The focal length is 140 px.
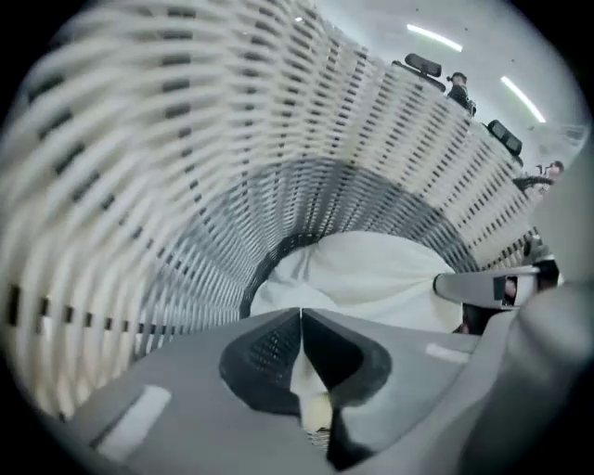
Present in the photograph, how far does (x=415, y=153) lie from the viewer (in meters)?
0.136

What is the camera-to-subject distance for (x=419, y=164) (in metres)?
0.142

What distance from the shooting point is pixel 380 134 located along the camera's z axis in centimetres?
13.9
